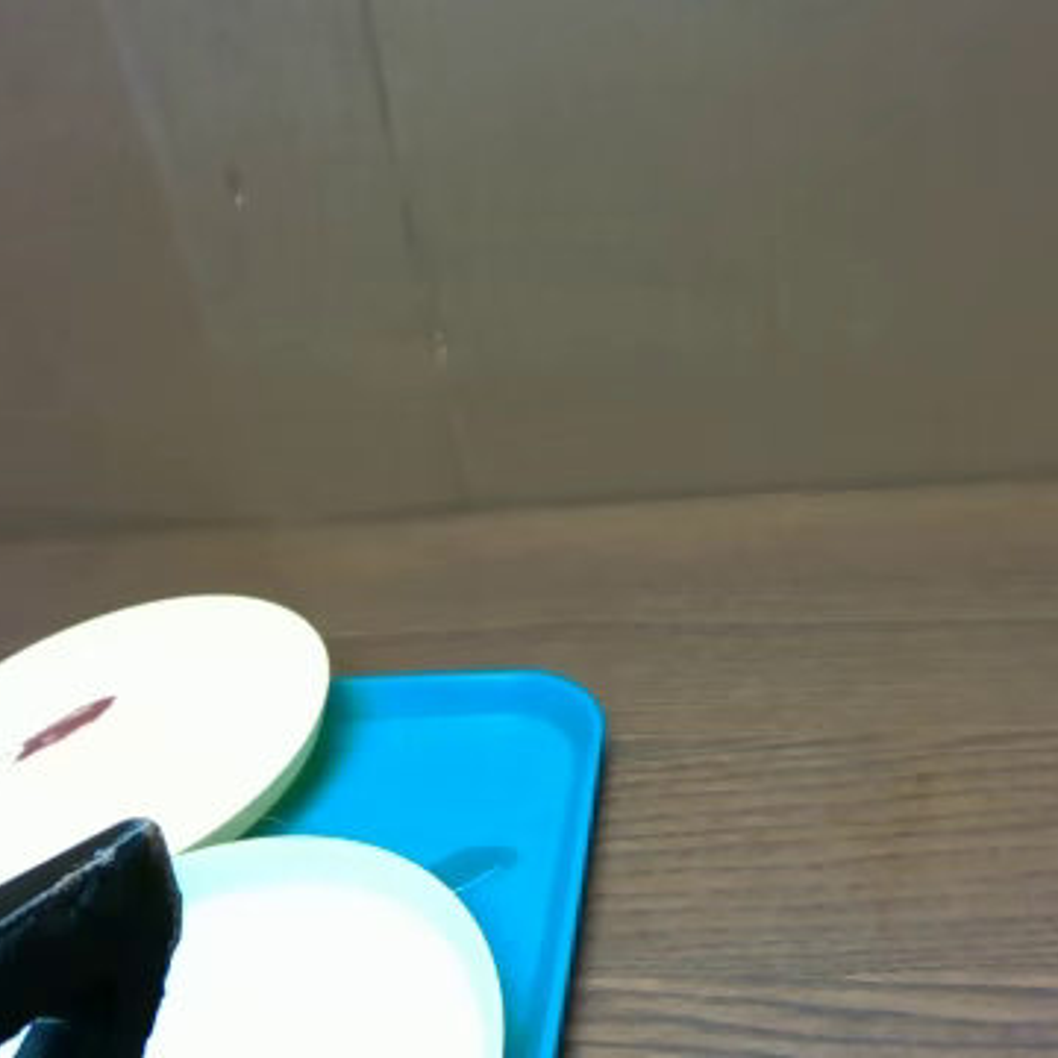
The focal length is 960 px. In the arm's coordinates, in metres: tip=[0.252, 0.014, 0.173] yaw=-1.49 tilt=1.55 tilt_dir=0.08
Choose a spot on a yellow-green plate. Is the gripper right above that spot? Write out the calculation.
Yellow-green plate: at (98, 747)
Going straight down, the gripper lands: below the picture
Offset right in the picture ≈ -0.256 m
Offset up in the picture ≈ 0.265 m
Picture right, in the arm's axes = (cos(yaw), sin(yaw)) = (cos(-1.49), sin(-1.49)) = (0.081, -0.997)
Picture up, in the arm's axes = (-sin(yaw), cos(yaw)) = (0.997, 0.081)
Move = offset right × picture right + offset up × picture up = -0.256 × (0.081, -0.997) + 0.265 × (0.997, 0.081) = (0.243, 0.277) m
Goal = tip + move = (0.252, 0.014) + (0.243, 0.277) = (0.495, 0.291) m
Distance to move = √(0.243² + 0.277²) = 0.368 m
Lined up (within 0.02 m)? 0.368 ≥ 0.02, so no
